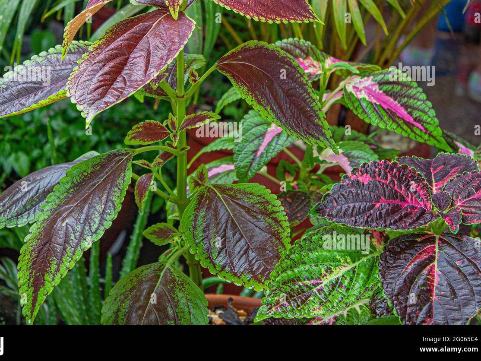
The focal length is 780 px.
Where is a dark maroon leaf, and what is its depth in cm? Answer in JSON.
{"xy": [26, 86], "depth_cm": 64.1}
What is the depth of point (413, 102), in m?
0.697
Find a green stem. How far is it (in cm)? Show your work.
Location: (183, 163)
Edge pixels: (178, 55), (200, 287)
Apparent span = √((200 - 178)² + (287 - 55)²) = 233 px
Physical span ≈ 20.5 cm
Distance = focal length · physical span / apparent span = 780 · 20.5 / 233 = 68.6 cm
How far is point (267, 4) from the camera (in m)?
0.595
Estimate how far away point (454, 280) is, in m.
0.579
